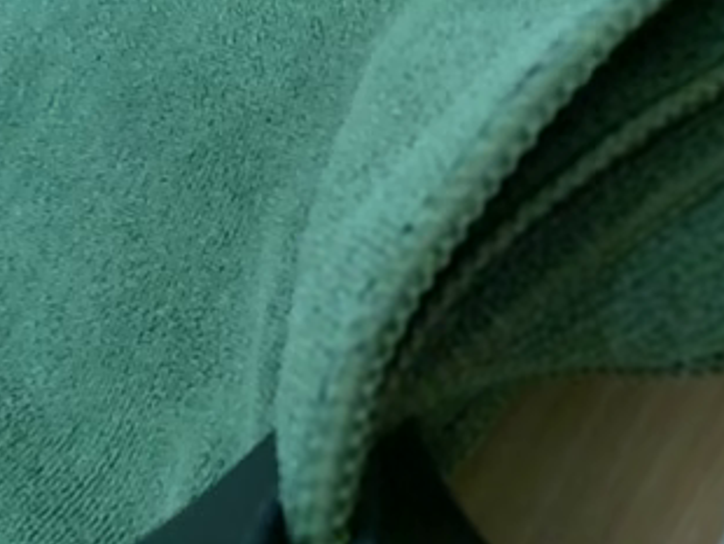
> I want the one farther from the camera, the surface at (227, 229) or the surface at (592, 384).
The surface at (227, 229).
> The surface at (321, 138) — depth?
194 millimetres.
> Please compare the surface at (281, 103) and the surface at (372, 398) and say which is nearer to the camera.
The surface at (372, 398).
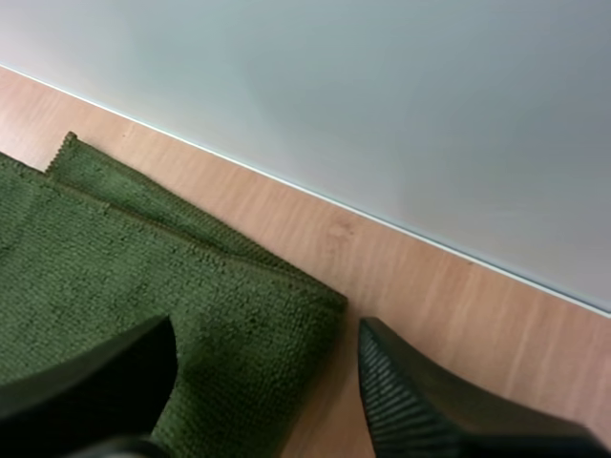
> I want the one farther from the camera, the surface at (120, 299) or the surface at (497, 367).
The surface at (120, 299).
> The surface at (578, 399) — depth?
106 millimetres.
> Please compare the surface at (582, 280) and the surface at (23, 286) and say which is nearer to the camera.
The surface at (582, 280).
